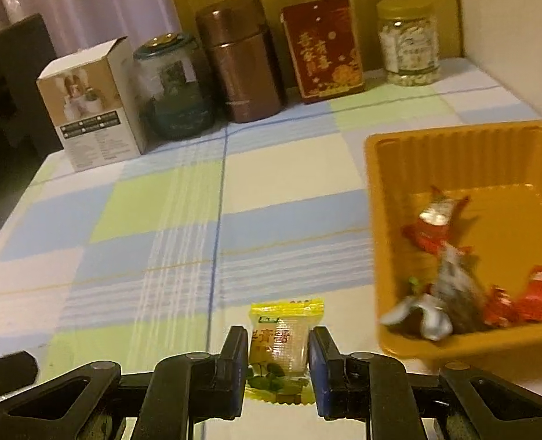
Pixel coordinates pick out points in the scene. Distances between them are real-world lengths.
- point (57,75)–point (46,338) distance: 409mm
- Distance (point (207,434), point (399,229)): 238mm
- point (399,229)/point (149,385) farther from lens: point (399,229)
- camera proximity point (207,434) vs point (57,75): point (207,434)
- distant one of point (275,18), point (46,338): point (275,18)
- point-to-point distance point (97,1)–point (275,18): 1044mm
- point (97,1) distance from viewpoint: 1362mm
